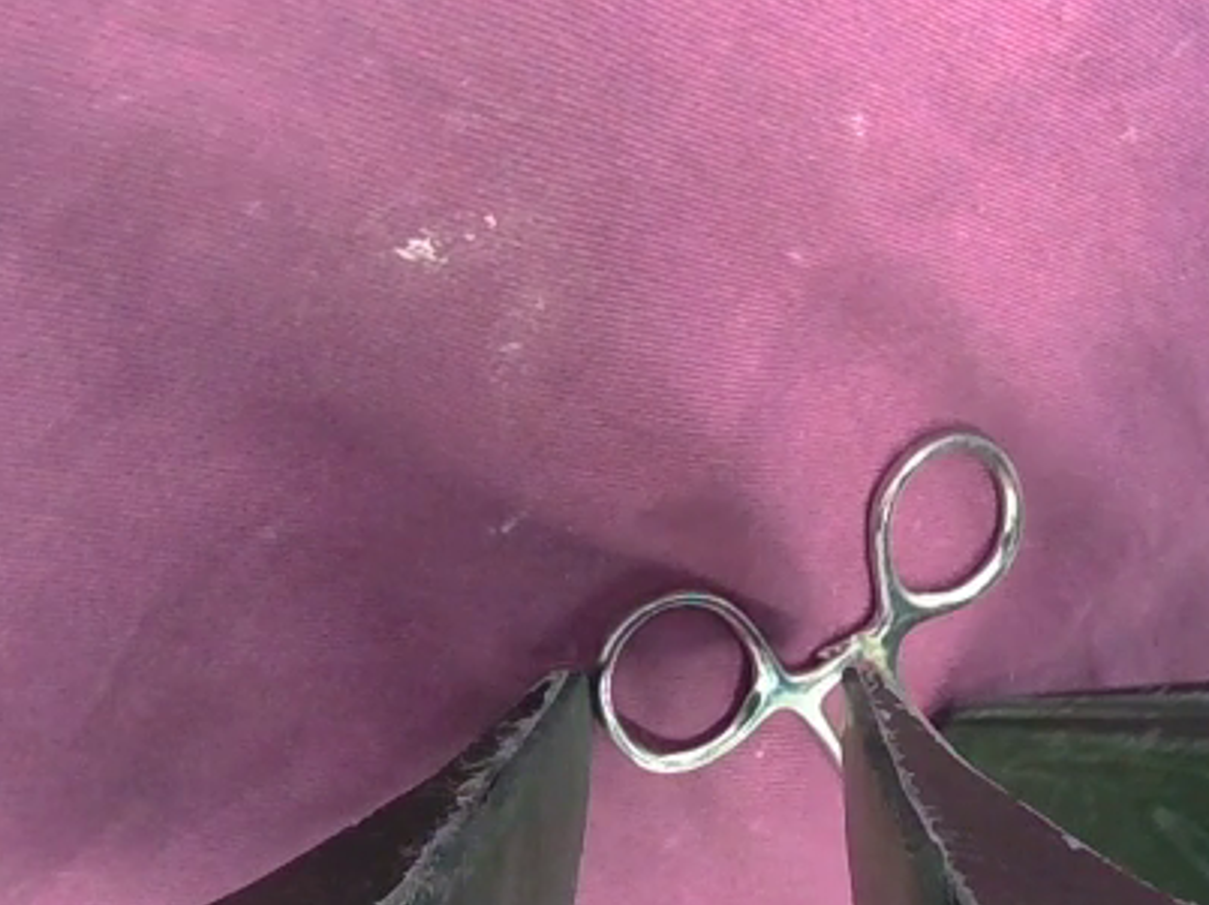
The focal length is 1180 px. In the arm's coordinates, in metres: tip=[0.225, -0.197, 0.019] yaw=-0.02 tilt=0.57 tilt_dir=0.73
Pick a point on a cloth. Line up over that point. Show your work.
Cloth: at (404, 220)
Where the gripper would land: (695, 664)
Gap right in the image ≈ -0.030 m
Gap up in the image ≈ 0.060 m
Image right, in the arm's axes = (cos(yaw), sin(yaw)) = (cos(-0.02), sin(-0.02)) = (1.000, -0.020)
Image up, in the arm's axes = (-sin(yaw), cos(yaw)) = (0.020, 1.000)
Move = gap right × image right + gap up × image up = -0.030 × (1.000, -0.020) + 0.060 × (0.020, 1.000) = (-0.029, 0.061) m
Target = tip + move = (0.225, -0.197) + (-0.029, 0.061) = (0.196, -0.136) m
Length of the move = √((-0.029)² + 0.061²) = 0.068 m
Lined up already (within 0.02 m)? 0.068 ≥ 0.02, so no
